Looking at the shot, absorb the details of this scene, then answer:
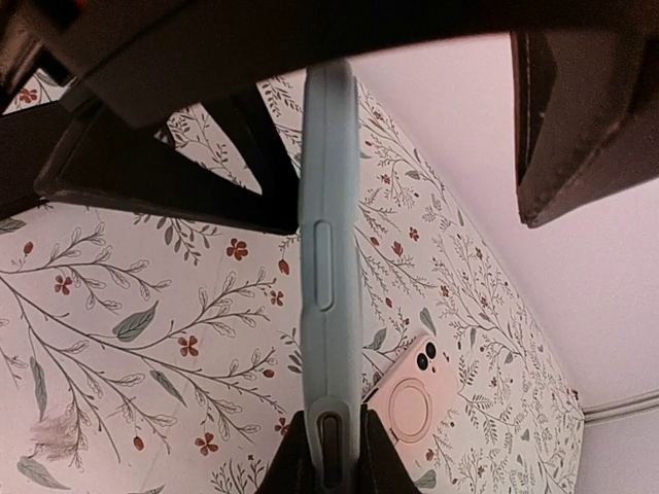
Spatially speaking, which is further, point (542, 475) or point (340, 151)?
point (542, 475)

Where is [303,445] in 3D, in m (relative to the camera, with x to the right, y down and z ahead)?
(-0.006, 0.045, 0.070)

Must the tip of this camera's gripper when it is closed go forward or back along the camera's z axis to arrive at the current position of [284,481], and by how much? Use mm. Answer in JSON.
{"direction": "back", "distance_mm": 35}

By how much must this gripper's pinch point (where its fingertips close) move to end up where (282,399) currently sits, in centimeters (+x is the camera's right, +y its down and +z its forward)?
(-3.4, 5.3, 12.9)

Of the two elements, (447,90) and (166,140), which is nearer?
(166,140)

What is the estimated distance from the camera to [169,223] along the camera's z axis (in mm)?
223

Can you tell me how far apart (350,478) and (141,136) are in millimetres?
85

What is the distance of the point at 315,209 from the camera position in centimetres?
6.9

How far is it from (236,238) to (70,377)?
0.15 m

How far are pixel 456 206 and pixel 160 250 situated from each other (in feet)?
1.32

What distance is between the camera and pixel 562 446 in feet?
1.48

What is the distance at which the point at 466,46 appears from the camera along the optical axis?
0.38 metres

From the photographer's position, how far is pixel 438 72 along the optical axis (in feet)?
1.39

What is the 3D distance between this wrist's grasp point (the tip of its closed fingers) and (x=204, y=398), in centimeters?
13.3

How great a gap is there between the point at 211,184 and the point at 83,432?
16.8 centimetres

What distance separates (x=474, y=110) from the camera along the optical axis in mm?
428

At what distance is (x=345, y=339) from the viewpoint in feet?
0.22

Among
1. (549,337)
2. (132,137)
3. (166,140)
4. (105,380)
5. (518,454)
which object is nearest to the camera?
(132,137)

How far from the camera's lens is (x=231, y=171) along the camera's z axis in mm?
271

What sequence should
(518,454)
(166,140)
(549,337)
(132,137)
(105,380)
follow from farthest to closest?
(549,337)
(518,454)
(166,140)
(105,380)
(132,137)

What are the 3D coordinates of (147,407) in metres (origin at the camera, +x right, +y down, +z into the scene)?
(-0.106, 0.094, 0.169)

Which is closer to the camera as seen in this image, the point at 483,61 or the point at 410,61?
the point at 483,61

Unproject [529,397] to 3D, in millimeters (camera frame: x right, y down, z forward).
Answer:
(291, 223, 425)

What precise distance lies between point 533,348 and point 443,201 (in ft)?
0.94

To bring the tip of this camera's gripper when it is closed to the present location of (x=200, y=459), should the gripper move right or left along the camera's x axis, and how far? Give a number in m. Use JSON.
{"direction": "left", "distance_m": 0.080}

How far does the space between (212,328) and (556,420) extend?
0.58 m

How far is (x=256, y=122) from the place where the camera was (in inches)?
3.92
